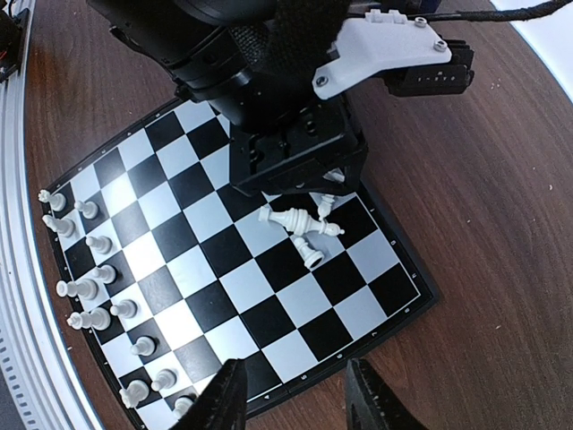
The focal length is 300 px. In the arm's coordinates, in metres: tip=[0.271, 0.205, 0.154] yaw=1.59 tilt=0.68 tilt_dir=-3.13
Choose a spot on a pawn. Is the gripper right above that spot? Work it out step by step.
Pawn: pixel (88, 208)
Spot straight below the gripper: (294, 331)
Offset right in the image ≈ -0.182 m
Offset up in the image ≈ 0.096 m
Image right, in the arm's axes = (cos(yaw), sin(yaw)) = (cos(1.59), sin(1.59)) = (-0.019, 1.000)
Image up, in the arm's axes = (-sin(yaw), cos(yaw)) = (-1.000, -0.019)
Move = offset right × image right + offset up × image up = -0.182 × (-0.019, 1.000) + 0.096 × (-1.000, -0.019) = (-0.093, -0.184) m
New position = tip + move = (0.271, 0.205) + (-0.093, -0.184) = (0.178, 0.021) m
Distance to move = √((-0.093)² + (-0.184)²) = 0.206 m
Lined up (within 0.02 m)? 0.206 ≥ 0.02, so no
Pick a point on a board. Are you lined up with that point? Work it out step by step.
Board: pixel (218, 279)
Spot straight below the gripper: (294, 331)
Offset right in the image ≈ -0.057 m
Offset up in the image ≈ 0.039 m
Image right, in the arm's axes = (cos(yaw), sin(yaw)) = (cos(1.59), sin(1.59)) = (-0.019, 1.000)
Image up, in the arm's axes = (-sin(yaw), cos(yaw)) = (-1.000, -0.019)
Move = offset right × image right + offset up × image up = -0.057 × (-0.019, 1.000) + 0.039 × (-1.000, -0.019) = (-0.038, -0.058) m
New position = tip + move = (0.271, 0.205) + (-0.038, -0.058) = (0.233, 0.147) m
Distance to move = √((-0.038)² + (-0.058)²) = 0.069 m
Lined up (within 0.02 m)? 0.069 ≥ 0.02, so no
